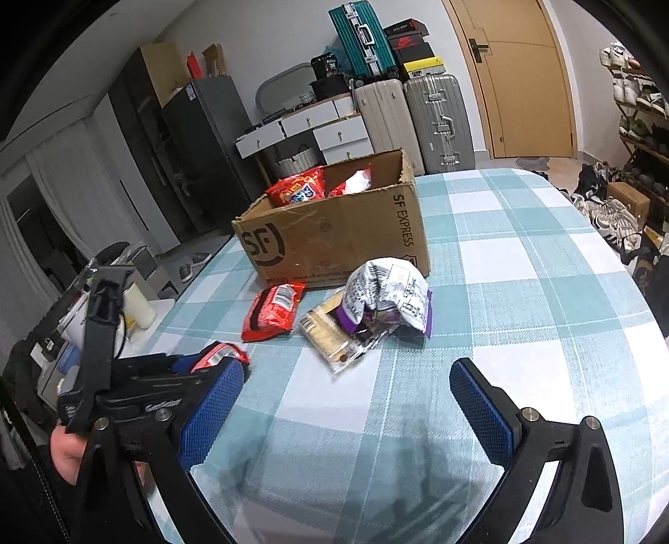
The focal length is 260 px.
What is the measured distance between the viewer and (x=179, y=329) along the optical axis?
13.66 inches

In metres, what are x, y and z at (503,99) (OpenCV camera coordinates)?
(1.233, -1.495, 1.311)

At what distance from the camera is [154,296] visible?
3.693ft

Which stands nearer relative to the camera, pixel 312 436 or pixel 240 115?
pixel 312 436

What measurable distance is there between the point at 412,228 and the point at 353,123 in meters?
1.561

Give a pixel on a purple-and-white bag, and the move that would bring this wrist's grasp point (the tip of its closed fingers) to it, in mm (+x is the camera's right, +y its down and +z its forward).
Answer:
[389,295], offset (30, -32, 57)

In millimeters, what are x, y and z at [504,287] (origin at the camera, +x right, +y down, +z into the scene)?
(147, -2, 207)

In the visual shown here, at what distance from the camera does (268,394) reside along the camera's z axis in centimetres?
20.7

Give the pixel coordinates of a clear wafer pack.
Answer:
(330, 332)

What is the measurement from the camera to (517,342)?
164 millimetres

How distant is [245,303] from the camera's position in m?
0.336

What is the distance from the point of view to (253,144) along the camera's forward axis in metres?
1.570

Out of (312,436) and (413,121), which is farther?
(413,121)

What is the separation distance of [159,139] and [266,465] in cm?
278.5

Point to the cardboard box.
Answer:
(334, 234)

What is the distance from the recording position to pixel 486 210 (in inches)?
12.32

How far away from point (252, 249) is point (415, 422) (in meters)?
0.239

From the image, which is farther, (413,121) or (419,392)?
(413,121)

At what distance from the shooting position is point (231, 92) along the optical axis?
158.6cm

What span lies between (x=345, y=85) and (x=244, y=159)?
1024mm
